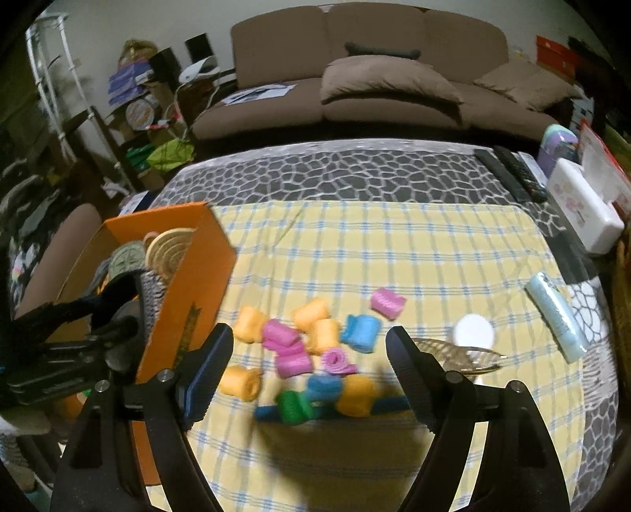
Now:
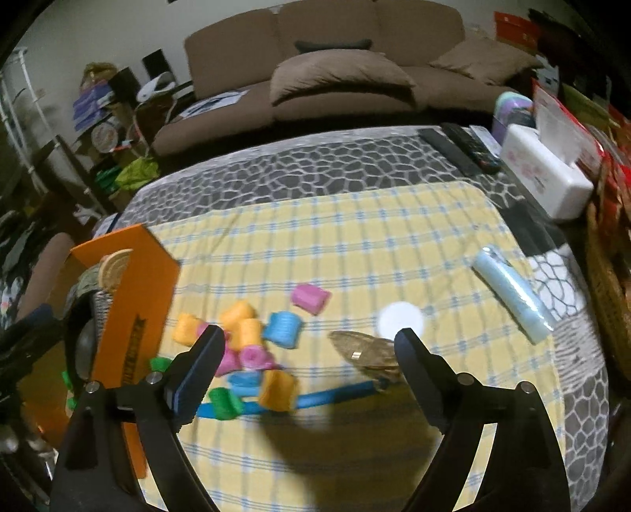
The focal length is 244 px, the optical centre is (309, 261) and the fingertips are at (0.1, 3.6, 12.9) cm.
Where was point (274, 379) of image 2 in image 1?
[354, 384]
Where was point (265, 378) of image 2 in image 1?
[345, 383]
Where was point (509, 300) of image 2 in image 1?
[554, 322]
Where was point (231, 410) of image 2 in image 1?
[299, 414]
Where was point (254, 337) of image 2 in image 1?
[332, 339]
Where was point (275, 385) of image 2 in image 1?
[355, 390]
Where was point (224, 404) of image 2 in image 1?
[291, 408]
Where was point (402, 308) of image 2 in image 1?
[476, 320]
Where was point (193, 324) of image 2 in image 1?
[257, 319]
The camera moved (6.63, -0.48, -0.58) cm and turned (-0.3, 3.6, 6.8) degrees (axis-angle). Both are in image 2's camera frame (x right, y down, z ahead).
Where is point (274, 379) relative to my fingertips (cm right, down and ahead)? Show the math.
Same point in image 1: (354, 384)
Lens distortion: too large to triangulate
Depth by eye ≈ 17.7 cm
Right of the camera ≈ -2.8 cm
Down from the camera ≈ 9.4 cm
From the fingertips = (right, down, depth) - fingertips = (-2.8, 9.4, 17.7) - (0.1, 3.6, 12.9) = (-2.9, 5.8, 4.8) cm
Between the fingers? no
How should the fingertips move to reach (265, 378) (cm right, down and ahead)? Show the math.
Same point in image 1: (345, 383)
Lens distortion: too large to triangulate
Depth by eye ≈ 17.9 cm
Right of the camera ≈ -3.6 cm
Down from the camera ≈ 9.5 cm
From the fingertips = (right, down, depth) - fingertips = (-3.6, 9.5, 17.9) - (0.1, 3.6, 12.9) = (-3.7, 5.9, 5.0) cm
Between the fingers? no
